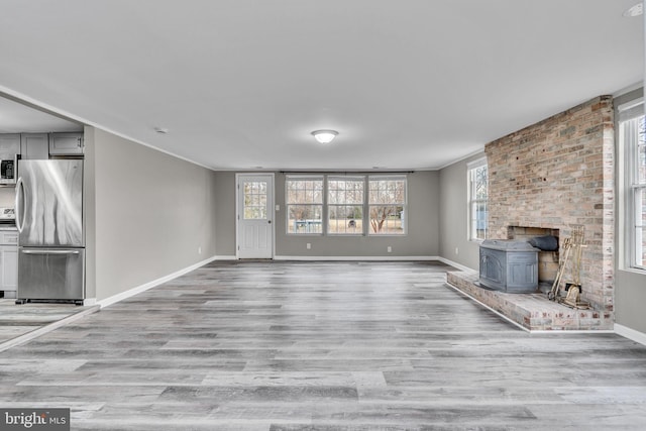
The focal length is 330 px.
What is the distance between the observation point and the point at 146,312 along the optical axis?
410 cm

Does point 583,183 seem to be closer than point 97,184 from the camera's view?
Yes

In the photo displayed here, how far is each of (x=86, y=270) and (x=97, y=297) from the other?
375mm

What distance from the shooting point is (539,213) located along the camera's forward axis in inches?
167

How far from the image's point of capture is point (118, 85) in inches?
114

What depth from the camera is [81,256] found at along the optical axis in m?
4.22

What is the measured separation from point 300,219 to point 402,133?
14.6 ft

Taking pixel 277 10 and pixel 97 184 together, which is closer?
pixel 277 10

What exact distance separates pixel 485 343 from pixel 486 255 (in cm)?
189

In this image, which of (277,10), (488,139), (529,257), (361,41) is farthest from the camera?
(488,139)

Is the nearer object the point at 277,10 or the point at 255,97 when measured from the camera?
the point at 277,10

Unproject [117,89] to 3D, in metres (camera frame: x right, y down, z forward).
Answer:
(-1.84, -1.13, 3.00)

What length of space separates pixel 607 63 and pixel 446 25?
1525mm

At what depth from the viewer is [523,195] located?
459 cm

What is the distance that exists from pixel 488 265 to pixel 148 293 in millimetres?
4987

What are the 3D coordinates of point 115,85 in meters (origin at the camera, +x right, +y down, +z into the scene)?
(-1.80, -1.13, 2.91)

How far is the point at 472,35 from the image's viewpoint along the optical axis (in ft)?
7.02

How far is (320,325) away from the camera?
3.61 m

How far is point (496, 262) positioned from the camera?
443cm

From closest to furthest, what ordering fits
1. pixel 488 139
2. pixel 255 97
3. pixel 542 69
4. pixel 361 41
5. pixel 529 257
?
1. pixel 361 41
2. pixel 542 69
3. pixel 255 97
4. pixel 529 257
5. pixel 488 139

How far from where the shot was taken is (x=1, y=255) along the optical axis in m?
4.64

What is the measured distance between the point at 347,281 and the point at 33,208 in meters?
4.65

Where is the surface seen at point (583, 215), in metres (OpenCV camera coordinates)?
(2.76, 0.00, 3.54)
